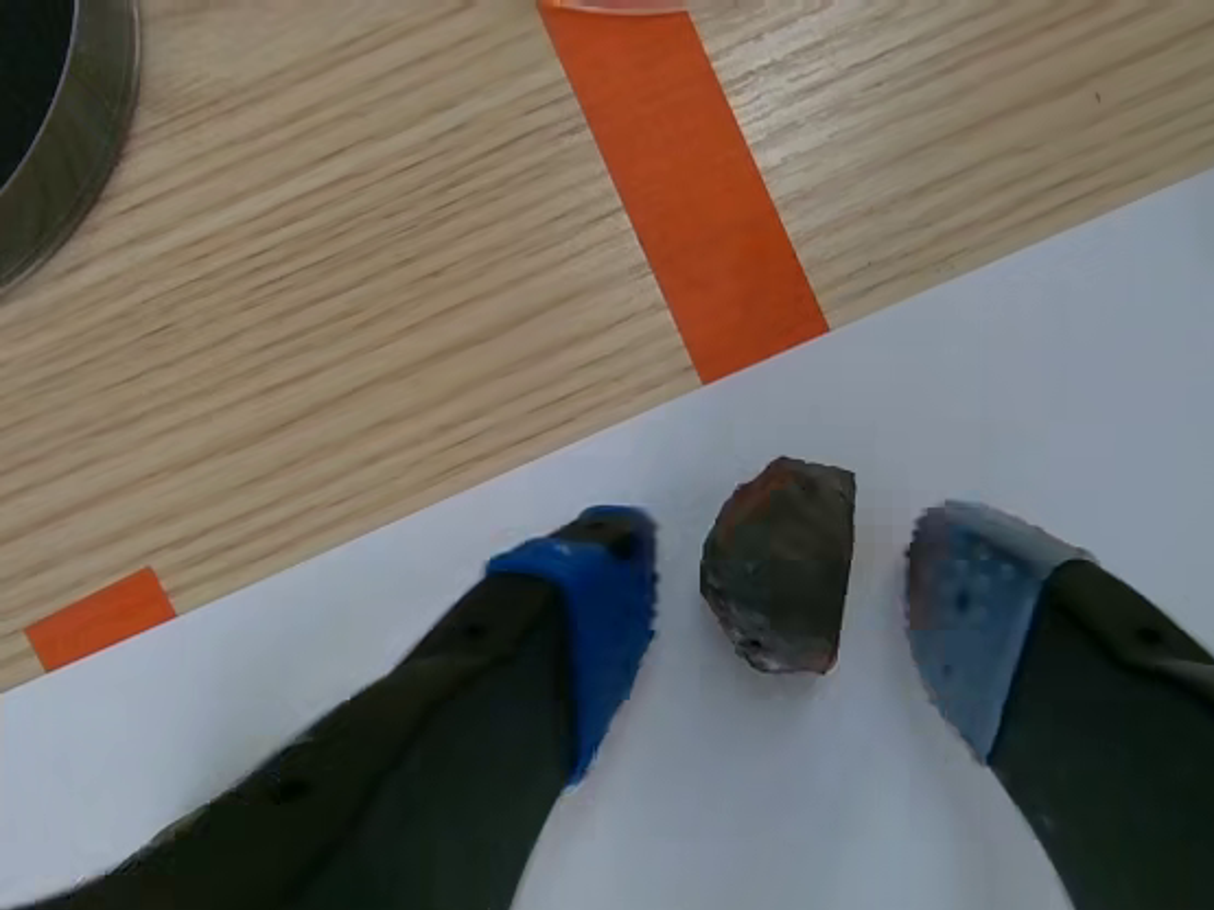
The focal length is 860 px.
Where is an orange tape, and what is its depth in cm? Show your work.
Pixel: (679, 187)
Opposite edges: (619, 194), (744, 140)
Span in the image = √((744 − 619)² + (194 − 140)²) = 136 px
True span ≈ 2.0 cm
Distance from the camera = focal length × true span ÷ span in the image = 860 × 2.0 ÷ 136 = 12.6 cm
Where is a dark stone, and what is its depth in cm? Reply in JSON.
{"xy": [777, 565], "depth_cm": 11.2}
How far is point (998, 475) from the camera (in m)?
0.123
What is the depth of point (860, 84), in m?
0.125
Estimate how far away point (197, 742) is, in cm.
12.0
